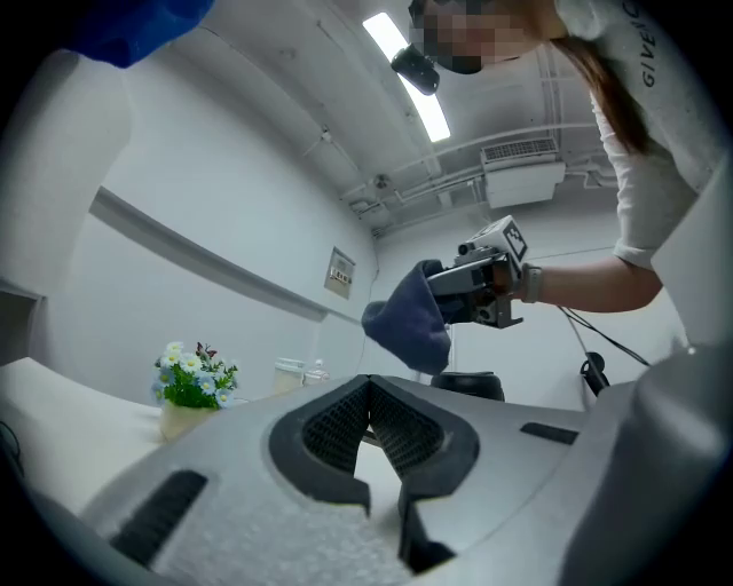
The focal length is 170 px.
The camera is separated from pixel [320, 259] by 1884 mm.
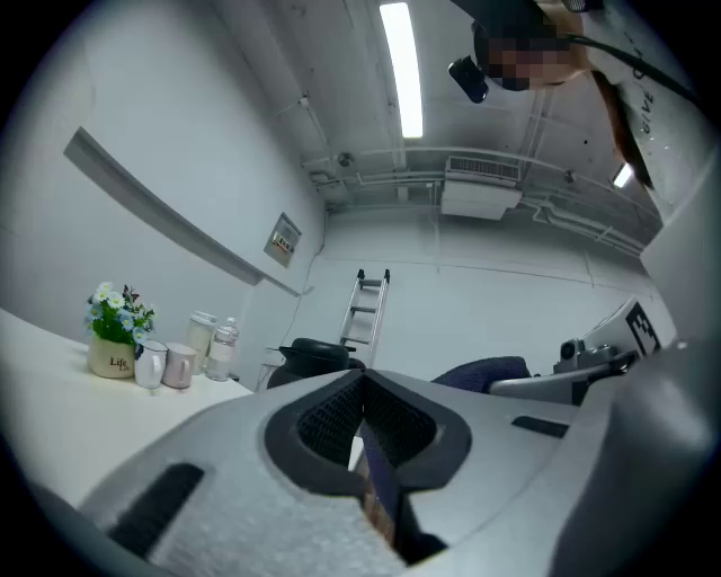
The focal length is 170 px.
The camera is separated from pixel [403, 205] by 2581 mm.
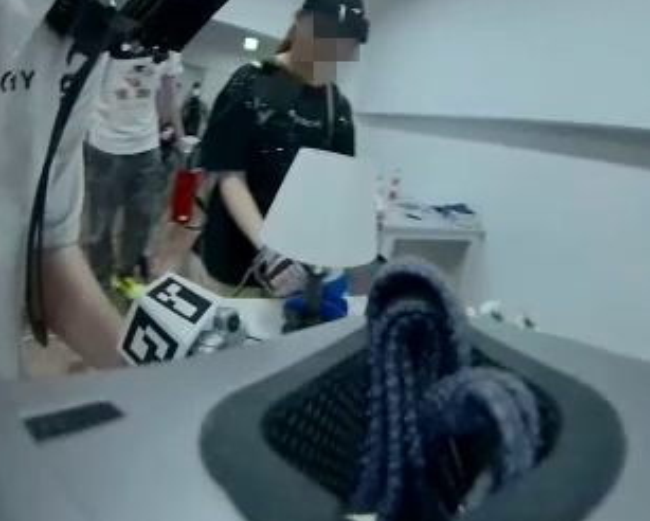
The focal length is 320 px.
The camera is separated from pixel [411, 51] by 2472 mm.
